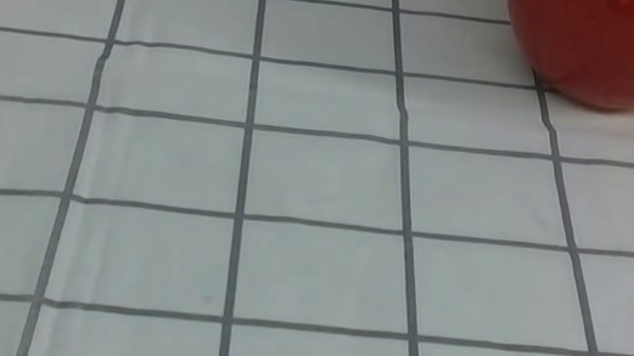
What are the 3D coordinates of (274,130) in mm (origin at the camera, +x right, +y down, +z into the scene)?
(-13, -14, 330)

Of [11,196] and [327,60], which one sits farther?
[327,60]

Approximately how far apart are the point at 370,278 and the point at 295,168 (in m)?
0.05

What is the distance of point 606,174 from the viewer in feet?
1.09

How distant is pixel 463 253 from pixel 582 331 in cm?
3.8

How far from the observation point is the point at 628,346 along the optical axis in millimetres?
276

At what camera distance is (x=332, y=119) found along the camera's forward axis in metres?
0.34

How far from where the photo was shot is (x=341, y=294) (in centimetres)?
27.9

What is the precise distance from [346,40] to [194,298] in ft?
0.44

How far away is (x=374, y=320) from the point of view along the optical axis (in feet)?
0.89

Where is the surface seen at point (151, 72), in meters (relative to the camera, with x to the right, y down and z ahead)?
(-0.051, -0.033, 0.347)

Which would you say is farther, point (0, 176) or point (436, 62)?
point (436, 62)

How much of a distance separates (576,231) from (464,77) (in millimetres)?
78

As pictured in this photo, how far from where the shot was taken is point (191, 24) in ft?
1.22

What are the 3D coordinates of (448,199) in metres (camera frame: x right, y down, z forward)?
(0.037, 0.006, 0.314)

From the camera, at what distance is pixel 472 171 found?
1.069ft

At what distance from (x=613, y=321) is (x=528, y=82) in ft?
0.36

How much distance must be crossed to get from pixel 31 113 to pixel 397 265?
0.12 m

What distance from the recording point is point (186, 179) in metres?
0.31

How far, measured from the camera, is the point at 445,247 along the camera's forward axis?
298 mm

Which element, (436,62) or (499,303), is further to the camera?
(436,62)
